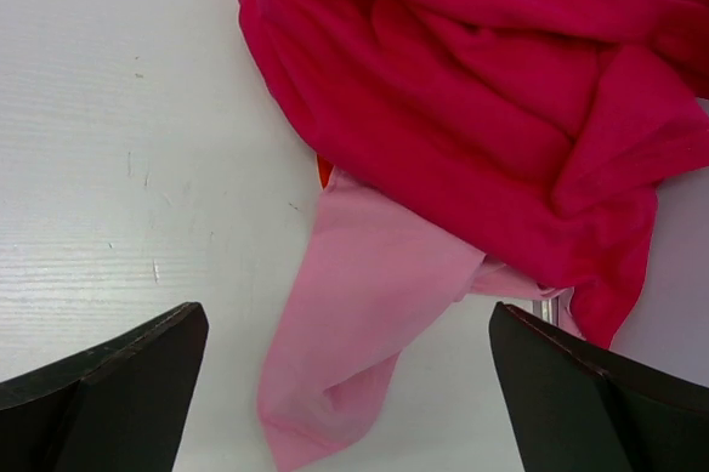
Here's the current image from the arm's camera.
1. Say the crimson t-shirt at x=494, y=91 is blown leftward. Does it drift toward the middle or the edge of the image?
the middle
2. If a crop mistakenly cut the part of the crimson t-shirt at x=494, y=91 out of the photo, which half was kept, left or right?
left
